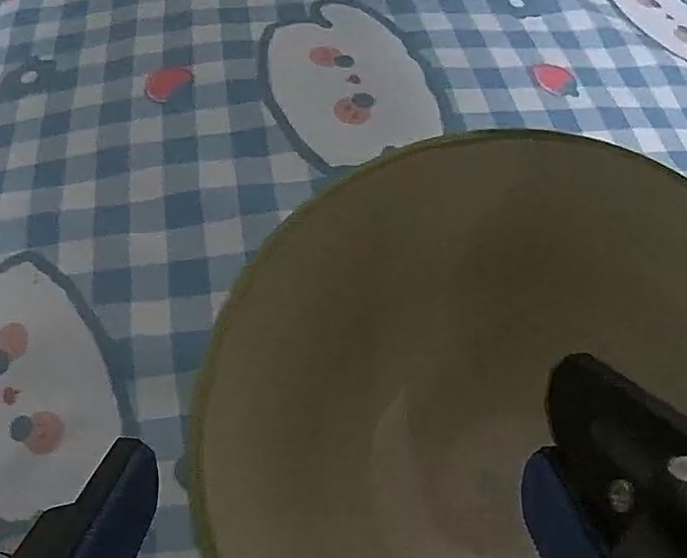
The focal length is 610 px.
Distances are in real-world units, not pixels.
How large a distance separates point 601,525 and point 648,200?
0.247 ft

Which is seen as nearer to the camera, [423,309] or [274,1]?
[423,309]

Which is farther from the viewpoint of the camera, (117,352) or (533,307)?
(117,352)

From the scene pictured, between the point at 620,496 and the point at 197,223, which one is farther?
the point at 197,223

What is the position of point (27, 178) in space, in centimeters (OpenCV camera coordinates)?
(-13.4, -4.3, 22.8)

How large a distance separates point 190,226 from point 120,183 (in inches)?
1.49

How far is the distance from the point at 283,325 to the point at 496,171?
0.056 m

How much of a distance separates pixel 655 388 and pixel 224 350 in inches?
3.81

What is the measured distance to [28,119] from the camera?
0.244 m

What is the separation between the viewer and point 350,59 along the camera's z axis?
0.888 feet

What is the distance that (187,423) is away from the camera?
0.188 m

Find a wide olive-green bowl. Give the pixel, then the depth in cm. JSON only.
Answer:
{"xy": [429, 350], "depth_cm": 13.7}

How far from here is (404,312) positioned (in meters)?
0.132

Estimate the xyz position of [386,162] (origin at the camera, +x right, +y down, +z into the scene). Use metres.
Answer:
(0.009, -0.024, 0.121)

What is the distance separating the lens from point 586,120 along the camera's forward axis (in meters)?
0.266

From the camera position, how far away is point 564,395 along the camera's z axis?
0.101m

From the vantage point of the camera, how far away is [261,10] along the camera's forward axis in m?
0.285

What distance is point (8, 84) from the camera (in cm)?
25.3
